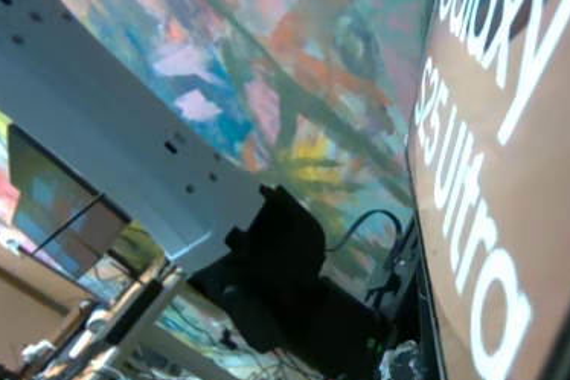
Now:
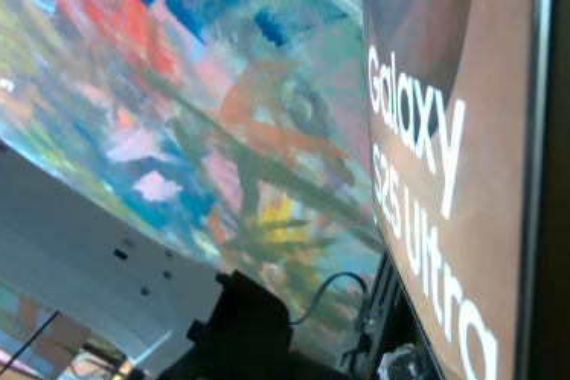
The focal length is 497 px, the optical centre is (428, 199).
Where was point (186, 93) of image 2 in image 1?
[239, 14]
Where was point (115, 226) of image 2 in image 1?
[168, 117]
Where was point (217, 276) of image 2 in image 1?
[260, 188]
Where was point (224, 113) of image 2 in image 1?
[275, 40]
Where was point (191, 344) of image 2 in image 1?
[228, 249]
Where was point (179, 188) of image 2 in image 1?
[218, 111]
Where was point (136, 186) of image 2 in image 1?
[177, 103]
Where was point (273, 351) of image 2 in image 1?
[305, 273]
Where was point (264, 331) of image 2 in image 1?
[299, 251]
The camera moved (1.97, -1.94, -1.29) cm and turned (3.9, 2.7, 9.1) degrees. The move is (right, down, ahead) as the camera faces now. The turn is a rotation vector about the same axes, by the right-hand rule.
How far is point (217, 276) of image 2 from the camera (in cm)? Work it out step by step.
In image 1: (260, 188)
Lens distortion: small
With the camera's turn undone = (260, 188) rotated by (-3.9, -2.7, -9.1) degrees = (236, 251)
Disparity in y = 251 - 276 = -25 px
Pixels from centre = 251 - 199 = 52 px
Depth = (focal length × move down - pixels from centre × move ahead) / disparity = (497 × (-1.94) - 52 × (-1.29)) / (-25) = (-964.18 - (-67.08)) / (-25) = -897.1 / (-25) = 35.9 cm
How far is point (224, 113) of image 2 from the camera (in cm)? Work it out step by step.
In image 1: (275, 40)
Lens distortion: small
With the camera's turn undone = (275, 40) rotated by (-3.9, -2.7, -9.1) degrees = (231, 102)
Disparity in y = 102 - 113 = -11 px
Pixels from centre = 102 - 199 = -97 px
Depth = (focal length × move down - pixels from centre × move ahead) / disparity = (497 × (-1.94) - (-97) × (-1.29)) / (-11) = (-964.18 - 125.13) / (-11) = -1089.31 / (-11) = 99.0 cm
